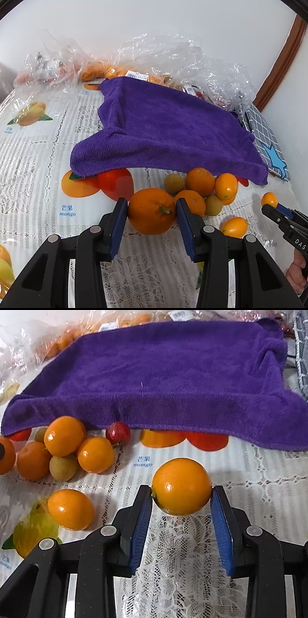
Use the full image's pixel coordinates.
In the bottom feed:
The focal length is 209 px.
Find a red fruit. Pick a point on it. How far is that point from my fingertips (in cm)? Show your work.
Where the fingertips would meet: pixel (183, 496), depth ≈ 12.9 cm
Red fruit: pixel (118, 432), depth ≈ 17.9 cm
Ahead = object depth - fingertip depth = 17.9 - 12.9 = 5.0 cm
Right of the fingertips ≈ -5.7 cm
Down from the fingertips ≈ -4.2 cm
Total distance = √(ahead² + right² + down²) = √(5.0² + (-5.7)² + (-4.2)²) = 8.7 cm
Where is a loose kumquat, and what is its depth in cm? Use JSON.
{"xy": [70, 509], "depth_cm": 12.7}
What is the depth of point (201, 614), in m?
0.092
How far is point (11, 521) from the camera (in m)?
0.141
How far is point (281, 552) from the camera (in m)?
0.060
